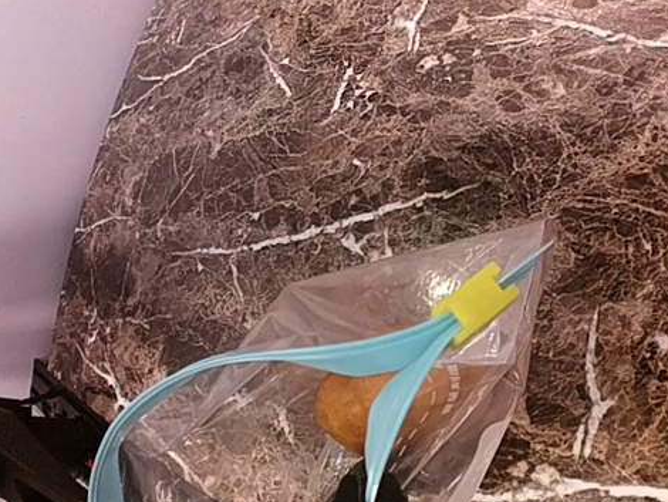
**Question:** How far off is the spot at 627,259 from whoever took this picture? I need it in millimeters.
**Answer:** 203 mm

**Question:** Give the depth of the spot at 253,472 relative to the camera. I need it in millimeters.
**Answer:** 309 mm

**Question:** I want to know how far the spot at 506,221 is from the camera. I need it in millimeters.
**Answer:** 246 mm

